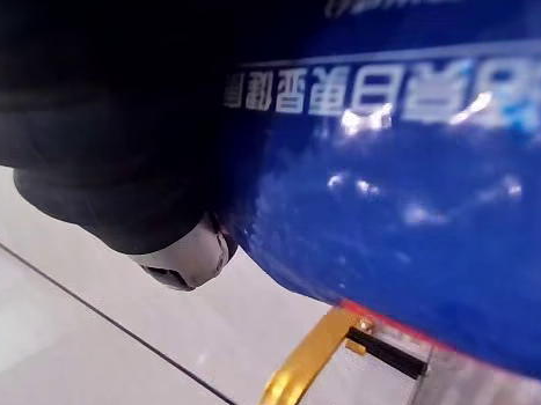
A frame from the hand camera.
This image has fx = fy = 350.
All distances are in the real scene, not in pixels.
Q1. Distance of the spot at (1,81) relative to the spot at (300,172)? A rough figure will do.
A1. roughly 0.05 metres

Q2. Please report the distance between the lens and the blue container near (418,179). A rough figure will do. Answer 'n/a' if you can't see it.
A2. The blue container near (418,179) sits about 0.05 metres away.

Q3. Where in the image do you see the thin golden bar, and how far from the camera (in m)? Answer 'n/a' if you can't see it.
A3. (285,399), 0.16 metres

